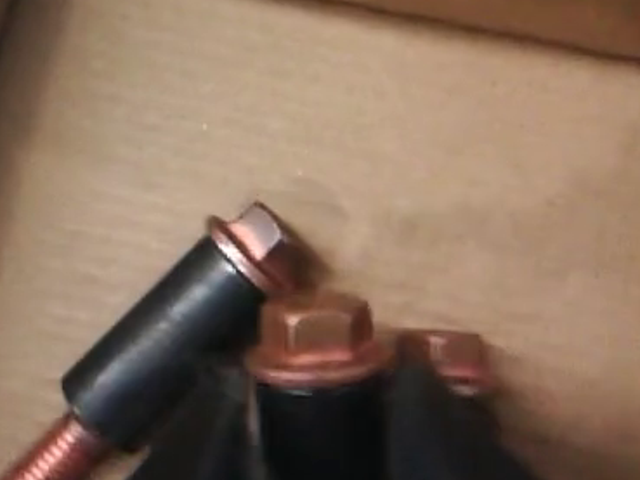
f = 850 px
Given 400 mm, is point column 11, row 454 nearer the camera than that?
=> yes
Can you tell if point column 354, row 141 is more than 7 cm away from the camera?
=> yes
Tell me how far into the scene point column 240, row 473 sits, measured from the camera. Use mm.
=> About 107 mm.
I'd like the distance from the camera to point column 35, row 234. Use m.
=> Somewhere near 0.151 m.
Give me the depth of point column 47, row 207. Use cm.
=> That's 15.1 cm.
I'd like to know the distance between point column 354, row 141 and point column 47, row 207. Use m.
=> roughly 0.056 m
